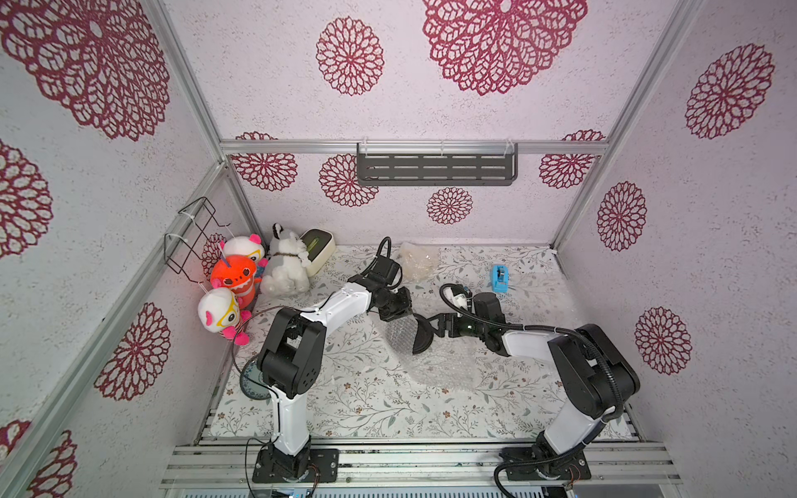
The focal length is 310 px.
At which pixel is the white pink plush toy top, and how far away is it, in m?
(251, 246), 0.960 m
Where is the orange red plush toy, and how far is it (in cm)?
(235, 273), 90.7 cm
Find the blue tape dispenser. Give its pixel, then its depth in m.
(500, 274), 1.105 m
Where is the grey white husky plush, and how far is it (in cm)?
(286, 273), 100.3 cm
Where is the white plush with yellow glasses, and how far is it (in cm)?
(219, 308), 81.9 cm
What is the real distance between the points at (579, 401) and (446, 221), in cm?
81.9
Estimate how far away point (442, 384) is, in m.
0.879
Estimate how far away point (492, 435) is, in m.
0.806
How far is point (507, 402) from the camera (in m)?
0.856
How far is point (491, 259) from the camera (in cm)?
120.5
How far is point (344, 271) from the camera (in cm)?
116.6
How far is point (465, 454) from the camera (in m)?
0.787
